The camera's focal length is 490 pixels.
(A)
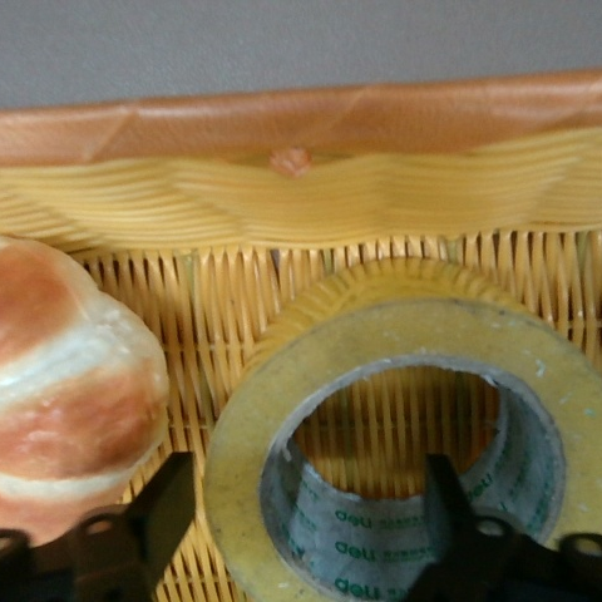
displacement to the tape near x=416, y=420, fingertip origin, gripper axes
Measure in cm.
Right 3.9 centimeters, up 1.9 centimeters and forward 1.6 centimeters.
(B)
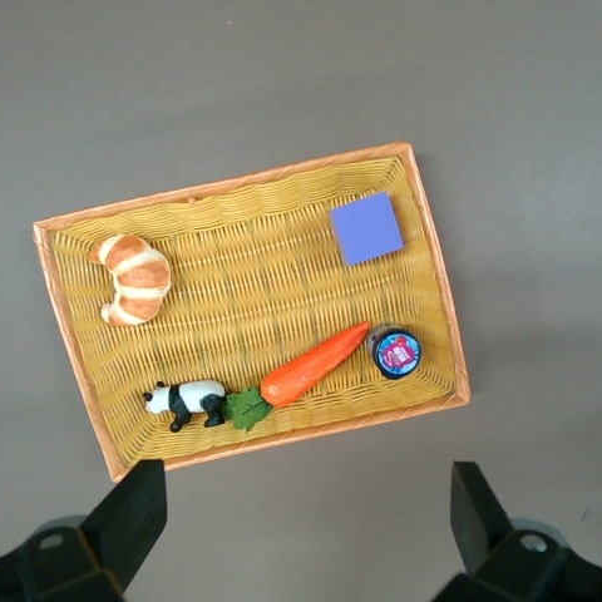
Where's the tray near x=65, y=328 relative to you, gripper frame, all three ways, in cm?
Left 27.0 centimeters, up 1.0 centimeters and forward 33.2 centimeters.
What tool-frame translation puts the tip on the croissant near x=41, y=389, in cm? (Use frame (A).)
Left 6.6 centimeters, up 4.4 centimeters and back 3.7 centimeters.
